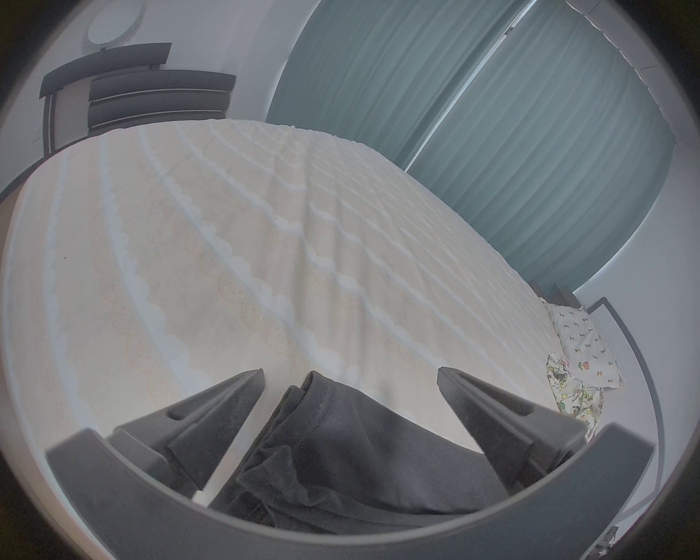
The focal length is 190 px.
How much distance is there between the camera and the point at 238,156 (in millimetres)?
265

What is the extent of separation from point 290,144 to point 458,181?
1285 millimetres

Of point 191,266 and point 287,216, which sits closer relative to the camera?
point 191,266

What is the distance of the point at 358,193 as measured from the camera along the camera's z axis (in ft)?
1.25

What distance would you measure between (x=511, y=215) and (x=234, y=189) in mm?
1674

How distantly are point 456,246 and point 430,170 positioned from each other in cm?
107.7

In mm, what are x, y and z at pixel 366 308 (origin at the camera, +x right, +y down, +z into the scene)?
(17, 29, 186)

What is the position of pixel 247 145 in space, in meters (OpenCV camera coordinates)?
(-0.208, -0.273, 0.305)

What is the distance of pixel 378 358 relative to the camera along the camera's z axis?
15.6 cm

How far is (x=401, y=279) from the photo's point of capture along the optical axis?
25.0 cm

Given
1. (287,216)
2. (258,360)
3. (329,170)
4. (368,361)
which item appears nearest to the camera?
(258,360)

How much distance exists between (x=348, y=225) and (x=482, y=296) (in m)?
0.34

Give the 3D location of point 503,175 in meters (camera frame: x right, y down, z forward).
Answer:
(1.095, -0.744, 1.001)

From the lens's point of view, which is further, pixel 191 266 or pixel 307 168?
pixel 307 168

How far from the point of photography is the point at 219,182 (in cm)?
19.9

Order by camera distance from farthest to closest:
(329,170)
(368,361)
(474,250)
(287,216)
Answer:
1. (474,250)
2. (329,170)
3. (287,216)
4. (368,361)

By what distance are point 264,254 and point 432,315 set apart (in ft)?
0.69

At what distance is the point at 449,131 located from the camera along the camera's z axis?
102.7cm

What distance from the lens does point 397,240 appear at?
12.58 inches

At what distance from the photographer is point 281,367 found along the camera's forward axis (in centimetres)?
11.3

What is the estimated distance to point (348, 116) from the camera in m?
1.26

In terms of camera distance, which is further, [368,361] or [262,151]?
[262,151]

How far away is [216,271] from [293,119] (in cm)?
209.8
